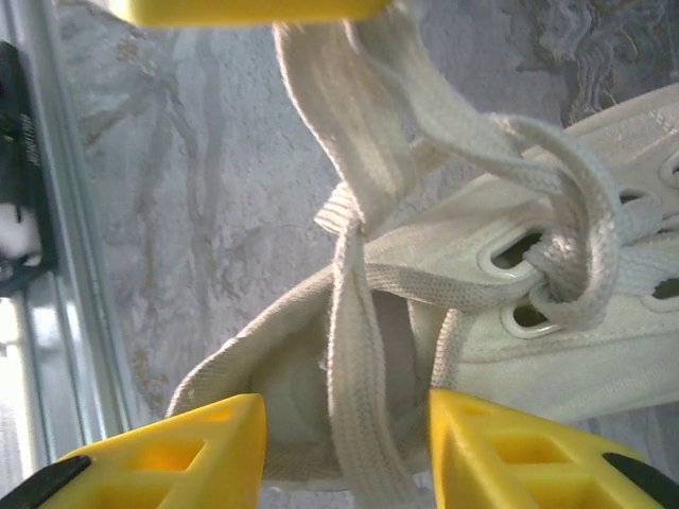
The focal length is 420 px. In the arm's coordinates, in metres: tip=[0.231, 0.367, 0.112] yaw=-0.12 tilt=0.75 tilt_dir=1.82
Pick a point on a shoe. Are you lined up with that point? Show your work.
Shoe: pixel (552, 329)
Where the gripper would land if lowered vertically: (352, 409)
Gap right in the image ≈ 0.046 m
Gap up in the image ≈ 0.017 m
Image right, in the arm's axes = (cos(yaw), sin(yaw)) = (cos(-0.12), sin(-0.12)) = (0.993, -0.120)
Image up, in the arm's axes = (-sin(yaw), cos(yaw)) = (0.120, 0.993)
Move = gap right × image right + gap up × image up = 0.046 × (0.993, -0.120) + 0.017 × (0.120, 0.993) = (0.048, 0.011) m
Goal = tip + move = (0.231, 0.367) + (0.048, 0.011) = (0.279, 0.378) m
Distance to move = √(0.048² + 0.011²) = 0.049 m
Lined up (within 0.02 m)? 0.049 ≥ 0.02, so no
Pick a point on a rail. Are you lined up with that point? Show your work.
Rail: pixel (48, 276)
Where the gripper would land if lowered vertically: (352, 409)
Gap right in the image ≈ -0.239 m
Gap up in the image ≈ 0.068 m
Image right, in the arm's axes = (cos(yaw), sin(yaw)) = (cos(-0.12), sin(-0.12)) = (0.993, -0.120)
Image up, in the arm's axes = (-sin(yaw), cos(yaw)) = (0.120, 0.993)
Move = gap right × image right + gap up × image up = -0.239 × (0.993, -0.120) + 0.068 × (0.120, 0.993) = (-0.229, 0.096) m
Goal = tip + move = (0.231, 0.367) + (-0.229, 0.096) = (0.002, 0.463) m
Distance to move = √((-0.229)² + 0.096²) = 0.248 m
Lined up (within 0.02 m)? 0.248 ≥ 0.02, so no
